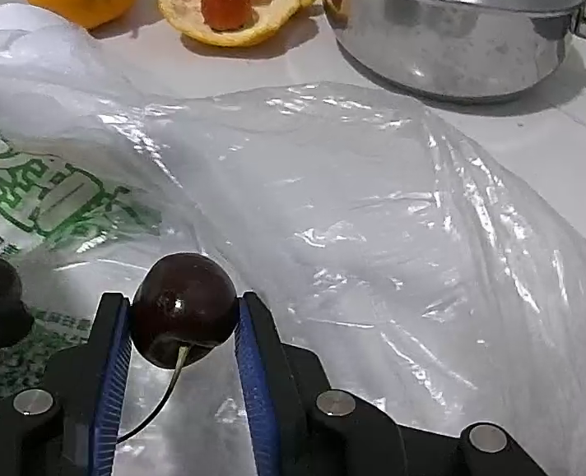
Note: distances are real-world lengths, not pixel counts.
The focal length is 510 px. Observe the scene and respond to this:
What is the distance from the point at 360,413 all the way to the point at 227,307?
4.6 centimetres

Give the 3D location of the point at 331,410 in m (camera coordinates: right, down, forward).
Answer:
(0.007, 0.029, 0.082)

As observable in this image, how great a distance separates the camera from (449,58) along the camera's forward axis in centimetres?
23.0

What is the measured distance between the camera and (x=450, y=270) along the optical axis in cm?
18.2

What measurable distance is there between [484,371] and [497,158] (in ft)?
0.385

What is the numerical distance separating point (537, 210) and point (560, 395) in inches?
3.07

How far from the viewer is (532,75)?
0.234m

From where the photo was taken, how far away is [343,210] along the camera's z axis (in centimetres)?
19.8

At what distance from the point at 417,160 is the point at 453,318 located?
0.075 metres

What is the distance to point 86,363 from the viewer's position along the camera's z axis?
0.089 m

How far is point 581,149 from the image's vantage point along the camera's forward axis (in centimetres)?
24.0

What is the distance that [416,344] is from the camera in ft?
0.535

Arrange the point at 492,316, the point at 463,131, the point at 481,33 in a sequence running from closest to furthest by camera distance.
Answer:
the point at 492,316, the point at 481,33, the point at 463,131

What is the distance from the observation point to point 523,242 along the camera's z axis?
0.614ft

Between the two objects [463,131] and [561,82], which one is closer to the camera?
[463,131]

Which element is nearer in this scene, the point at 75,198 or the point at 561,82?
the point at 75,198

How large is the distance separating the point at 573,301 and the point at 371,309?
0.272 ft

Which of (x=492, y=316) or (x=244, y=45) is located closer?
(x=492, y=316)

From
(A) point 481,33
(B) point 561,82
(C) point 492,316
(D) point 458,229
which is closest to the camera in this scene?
(C) point 492,316

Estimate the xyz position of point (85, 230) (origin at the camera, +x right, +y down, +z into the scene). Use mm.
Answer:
(-83, -2, 193)

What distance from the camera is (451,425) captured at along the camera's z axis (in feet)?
0.476

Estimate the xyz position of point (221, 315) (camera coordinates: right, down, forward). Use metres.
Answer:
(-0.016, 0.018, 0.115)

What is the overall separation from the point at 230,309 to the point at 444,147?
0.459 ft
